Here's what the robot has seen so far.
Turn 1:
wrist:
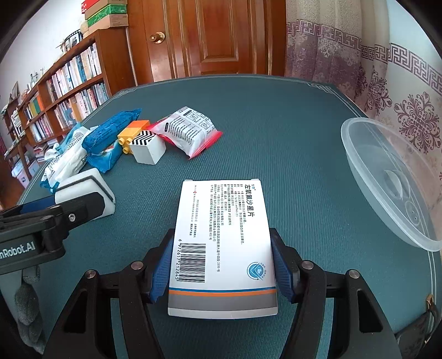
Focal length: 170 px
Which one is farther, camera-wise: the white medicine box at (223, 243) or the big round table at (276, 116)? The big round table
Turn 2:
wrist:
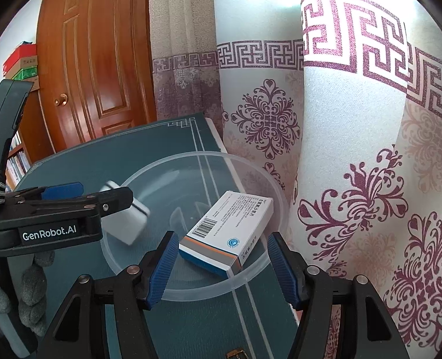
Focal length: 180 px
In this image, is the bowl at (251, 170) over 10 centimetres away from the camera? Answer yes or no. Yes
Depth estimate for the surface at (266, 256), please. 14.2 centimetres
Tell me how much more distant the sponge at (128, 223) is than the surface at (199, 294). 3.6 centimetres
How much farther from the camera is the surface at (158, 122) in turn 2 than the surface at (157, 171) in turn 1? 36.1 centimetres
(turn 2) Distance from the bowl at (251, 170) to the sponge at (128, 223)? 17.6 centimetres
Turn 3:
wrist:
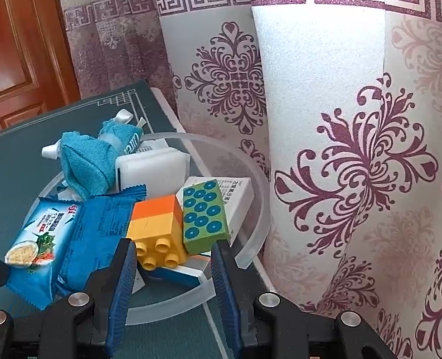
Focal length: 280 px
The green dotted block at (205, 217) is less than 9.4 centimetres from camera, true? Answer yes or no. No
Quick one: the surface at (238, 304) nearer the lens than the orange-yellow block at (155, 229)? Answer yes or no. Yes
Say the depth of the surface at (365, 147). 13.1 centimetres
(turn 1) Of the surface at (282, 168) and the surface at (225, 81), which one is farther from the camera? The surface at (225, 81)
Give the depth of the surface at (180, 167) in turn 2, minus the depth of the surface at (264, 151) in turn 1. 9.5 centimetres
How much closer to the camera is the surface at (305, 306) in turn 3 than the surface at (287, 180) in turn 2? 10.4 centimetres
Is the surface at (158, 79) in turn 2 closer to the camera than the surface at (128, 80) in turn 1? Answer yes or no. Yes
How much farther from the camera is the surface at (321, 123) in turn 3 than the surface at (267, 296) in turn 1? 4.4 centimetres
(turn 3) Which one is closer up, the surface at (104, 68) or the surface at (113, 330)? The surface at (113, 330)
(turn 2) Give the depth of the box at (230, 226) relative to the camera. 17.5 centimetres
